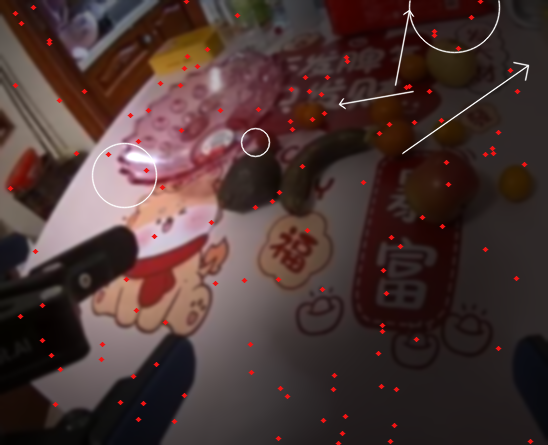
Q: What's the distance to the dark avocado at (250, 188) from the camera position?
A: Around 422 mm.
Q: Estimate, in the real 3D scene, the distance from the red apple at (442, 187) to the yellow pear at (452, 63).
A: Around 214 mm.
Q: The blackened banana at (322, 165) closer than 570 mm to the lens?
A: Yes.
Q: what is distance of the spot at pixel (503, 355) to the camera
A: Around 246 mm.
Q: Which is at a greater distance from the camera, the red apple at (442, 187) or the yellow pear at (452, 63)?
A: The yellow pear.
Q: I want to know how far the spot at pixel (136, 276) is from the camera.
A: Around 471 mm.
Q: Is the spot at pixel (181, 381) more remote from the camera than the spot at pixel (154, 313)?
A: No.
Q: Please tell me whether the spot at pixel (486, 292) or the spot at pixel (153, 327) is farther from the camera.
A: The spot at pixel (153, 327).
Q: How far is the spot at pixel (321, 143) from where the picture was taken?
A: Around 430 mm.
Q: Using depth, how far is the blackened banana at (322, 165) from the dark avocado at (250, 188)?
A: Around 88 mm.
